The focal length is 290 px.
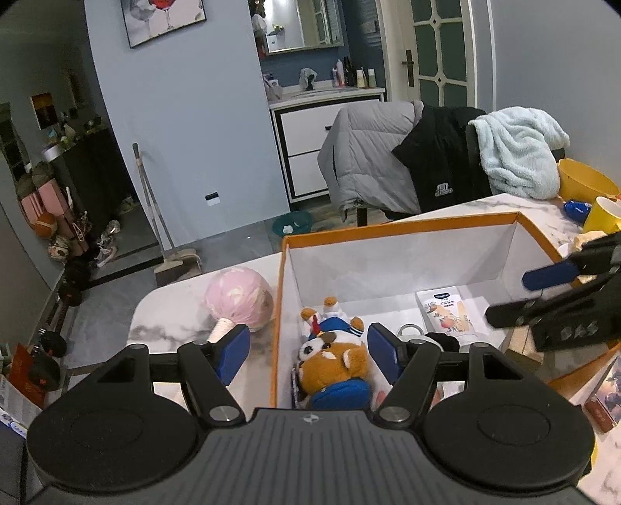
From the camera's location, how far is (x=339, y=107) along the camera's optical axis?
64.23 inches

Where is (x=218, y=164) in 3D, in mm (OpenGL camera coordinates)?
(-545, 561, -1600)

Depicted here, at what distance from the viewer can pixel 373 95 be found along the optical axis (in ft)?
5.46

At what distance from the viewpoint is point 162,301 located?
42.9 cm

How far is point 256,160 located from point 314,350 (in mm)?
1614

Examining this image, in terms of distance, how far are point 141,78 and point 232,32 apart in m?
0.55

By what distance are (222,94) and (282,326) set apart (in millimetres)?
1562

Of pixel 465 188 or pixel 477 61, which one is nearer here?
pixel 465 188

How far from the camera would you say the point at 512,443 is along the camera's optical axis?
40 mm

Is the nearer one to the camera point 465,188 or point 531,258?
point 531,258

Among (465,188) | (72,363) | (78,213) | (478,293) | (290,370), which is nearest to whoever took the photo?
(290,370)

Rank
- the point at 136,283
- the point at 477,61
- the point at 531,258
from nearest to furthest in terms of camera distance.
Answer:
the point at 531,258, the point at 477,61, the point at 136,283

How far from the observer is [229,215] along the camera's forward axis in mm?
1825

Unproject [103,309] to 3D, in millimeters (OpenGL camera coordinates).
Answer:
(-1366, -329, -1539)

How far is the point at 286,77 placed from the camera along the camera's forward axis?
1.85 meters

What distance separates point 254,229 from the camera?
1.91 metres

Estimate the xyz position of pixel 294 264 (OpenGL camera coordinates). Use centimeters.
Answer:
(-1.8, -0.6, -32.6)

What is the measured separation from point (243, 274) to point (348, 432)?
11.55 inches

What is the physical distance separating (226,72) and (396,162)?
3.733 feet

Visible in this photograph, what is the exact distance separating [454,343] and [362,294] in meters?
0.14

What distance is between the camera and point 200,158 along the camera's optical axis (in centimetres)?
154.0

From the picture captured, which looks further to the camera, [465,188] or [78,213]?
[78,213]

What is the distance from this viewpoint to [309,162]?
1.82m
